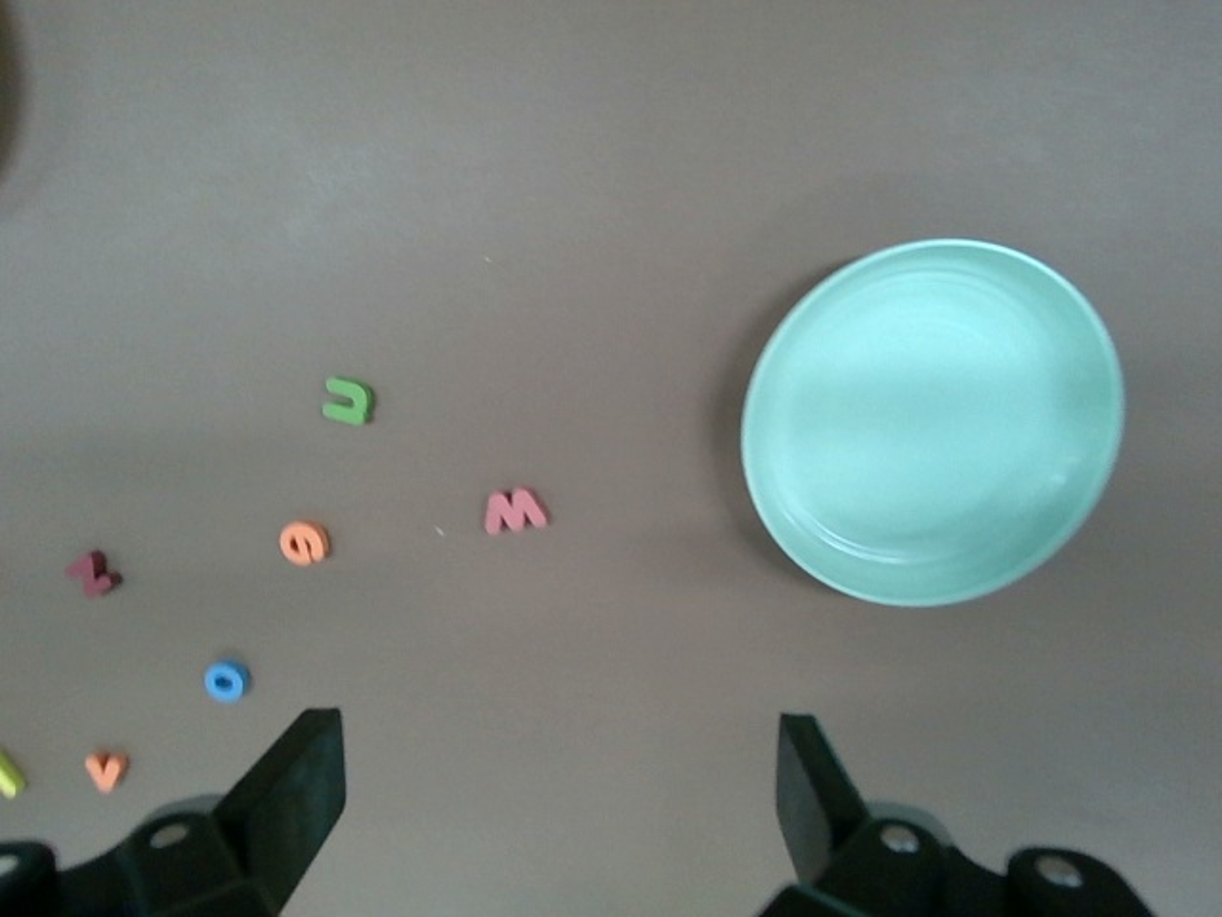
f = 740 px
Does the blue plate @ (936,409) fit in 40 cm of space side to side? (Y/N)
Y
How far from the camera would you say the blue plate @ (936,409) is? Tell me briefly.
40.7 cm or so.
